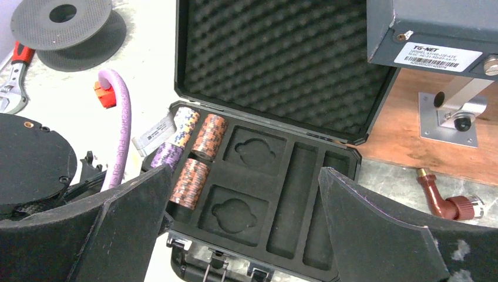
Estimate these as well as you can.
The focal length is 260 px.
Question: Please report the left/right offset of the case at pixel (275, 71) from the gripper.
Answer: 1.6 inches to the right.

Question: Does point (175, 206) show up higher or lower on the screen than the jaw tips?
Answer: Lower.

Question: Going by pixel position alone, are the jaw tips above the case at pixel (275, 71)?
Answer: No.

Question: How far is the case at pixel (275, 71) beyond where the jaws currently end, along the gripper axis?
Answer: Around 10.4 inches.

